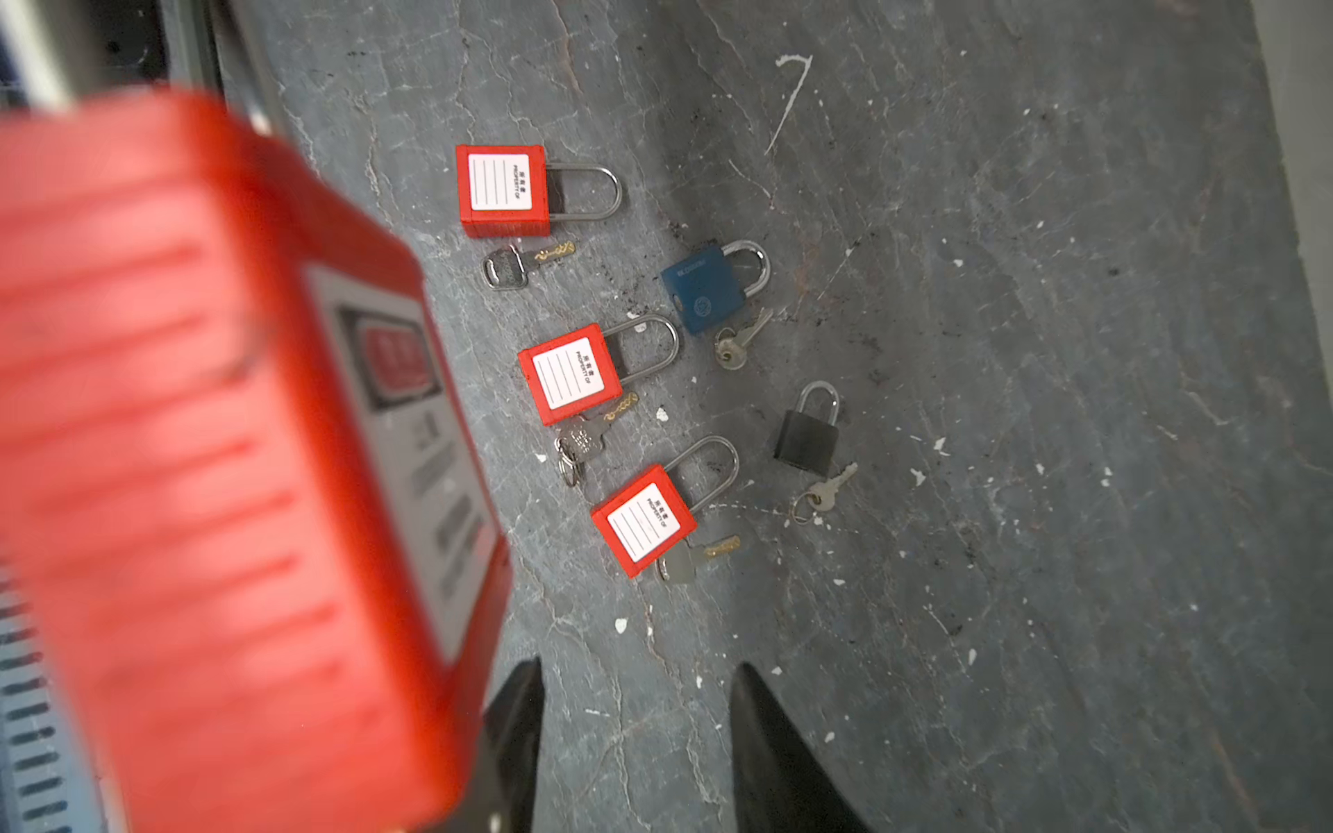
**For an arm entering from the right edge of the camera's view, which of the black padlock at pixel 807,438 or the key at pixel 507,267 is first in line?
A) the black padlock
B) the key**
A)

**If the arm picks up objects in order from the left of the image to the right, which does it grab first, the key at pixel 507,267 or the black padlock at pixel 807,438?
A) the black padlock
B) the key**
B)

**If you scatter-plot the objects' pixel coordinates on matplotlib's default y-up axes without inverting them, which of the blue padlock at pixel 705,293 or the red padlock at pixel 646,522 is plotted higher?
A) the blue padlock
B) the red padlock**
B)

